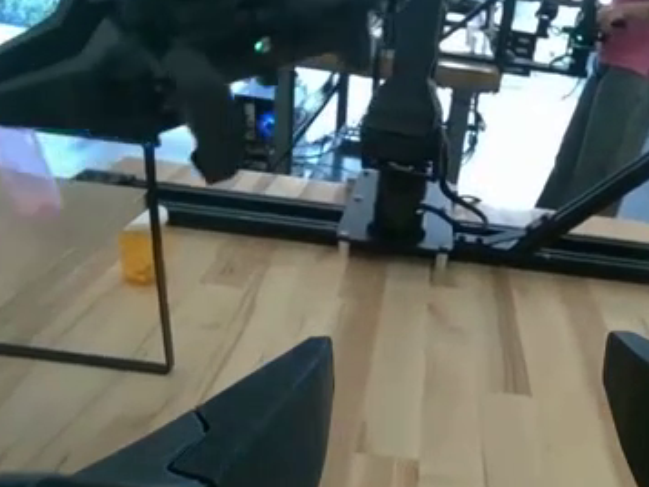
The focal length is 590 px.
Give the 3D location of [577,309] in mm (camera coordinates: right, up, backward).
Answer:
(254, -67, -562)

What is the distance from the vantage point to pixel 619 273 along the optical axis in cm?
61.5

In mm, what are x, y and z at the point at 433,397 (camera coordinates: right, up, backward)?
(84, -119, -445)

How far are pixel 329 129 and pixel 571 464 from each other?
2722 mm

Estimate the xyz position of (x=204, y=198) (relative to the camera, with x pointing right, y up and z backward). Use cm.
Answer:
(-13.7, 5.2, -72.1)

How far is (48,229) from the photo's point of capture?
34.1 cm

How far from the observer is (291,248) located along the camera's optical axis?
0.650 m

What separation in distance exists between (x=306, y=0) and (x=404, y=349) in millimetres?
293

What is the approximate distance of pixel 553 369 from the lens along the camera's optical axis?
47.8 cm

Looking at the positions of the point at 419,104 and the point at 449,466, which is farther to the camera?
the point at 419,104

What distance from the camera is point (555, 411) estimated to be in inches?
17.01

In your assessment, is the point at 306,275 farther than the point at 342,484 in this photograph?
Yes

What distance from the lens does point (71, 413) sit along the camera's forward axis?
426 millimetres

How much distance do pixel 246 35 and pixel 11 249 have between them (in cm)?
16.0

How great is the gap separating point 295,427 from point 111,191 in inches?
13.42

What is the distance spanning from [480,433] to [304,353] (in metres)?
0.356

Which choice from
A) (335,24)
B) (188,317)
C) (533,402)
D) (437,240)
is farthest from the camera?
(437,240)

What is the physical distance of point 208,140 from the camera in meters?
0.263

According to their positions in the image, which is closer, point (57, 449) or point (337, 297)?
point (57, 449)

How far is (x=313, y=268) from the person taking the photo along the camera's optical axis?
0.616 m

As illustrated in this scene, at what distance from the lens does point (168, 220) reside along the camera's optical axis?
0.686m

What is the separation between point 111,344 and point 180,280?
0.105 meters

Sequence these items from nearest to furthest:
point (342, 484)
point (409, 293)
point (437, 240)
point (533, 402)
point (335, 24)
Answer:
point (335, 24)
point (342, 484)
point (533, 402)
point (409, 293)
point (437, 240)
